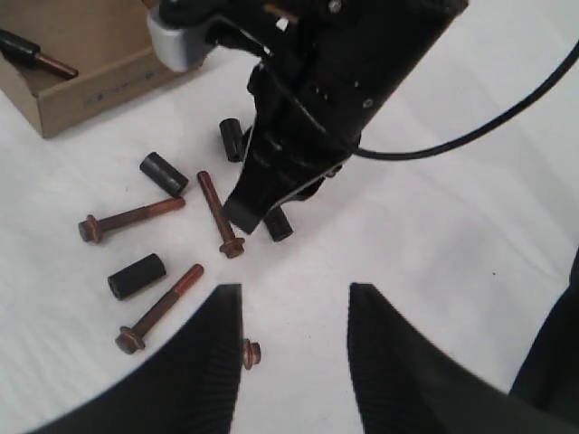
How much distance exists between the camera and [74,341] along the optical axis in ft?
0.913

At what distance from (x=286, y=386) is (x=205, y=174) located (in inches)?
6.60

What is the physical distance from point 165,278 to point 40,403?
0.100 metres

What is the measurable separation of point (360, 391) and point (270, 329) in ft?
0.764

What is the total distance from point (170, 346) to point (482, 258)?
0.416 meters

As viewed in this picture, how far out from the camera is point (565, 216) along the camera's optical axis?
52.0 cm

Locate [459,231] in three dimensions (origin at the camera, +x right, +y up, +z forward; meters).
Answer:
(0.167, -0.033, 0.444)

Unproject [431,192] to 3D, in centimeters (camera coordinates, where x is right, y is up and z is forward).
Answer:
(14.2, 0.6, 45.0)

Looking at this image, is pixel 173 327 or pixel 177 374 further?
pixel 173 327

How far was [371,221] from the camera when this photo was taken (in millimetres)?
406

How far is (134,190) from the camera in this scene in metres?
0.331

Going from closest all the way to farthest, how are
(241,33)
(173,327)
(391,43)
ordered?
(391,43), (241,33), (173,327)

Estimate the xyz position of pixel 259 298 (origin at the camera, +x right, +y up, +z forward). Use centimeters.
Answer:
(-2.3, -7.6, 33.5)

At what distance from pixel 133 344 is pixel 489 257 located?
34.1cm

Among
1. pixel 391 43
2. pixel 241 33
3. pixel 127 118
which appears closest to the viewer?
pixel 391 43

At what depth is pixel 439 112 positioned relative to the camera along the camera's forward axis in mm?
504

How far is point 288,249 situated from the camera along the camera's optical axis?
36.1cm

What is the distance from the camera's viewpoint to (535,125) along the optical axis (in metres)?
0.569

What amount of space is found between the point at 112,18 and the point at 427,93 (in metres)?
0.334

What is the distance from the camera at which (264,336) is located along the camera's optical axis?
32.5cm

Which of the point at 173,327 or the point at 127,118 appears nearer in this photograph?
the point at 173,327

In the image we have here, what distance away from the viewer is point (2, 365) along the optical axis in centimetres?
25.9

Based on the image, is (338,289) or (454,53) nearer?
(338,289)
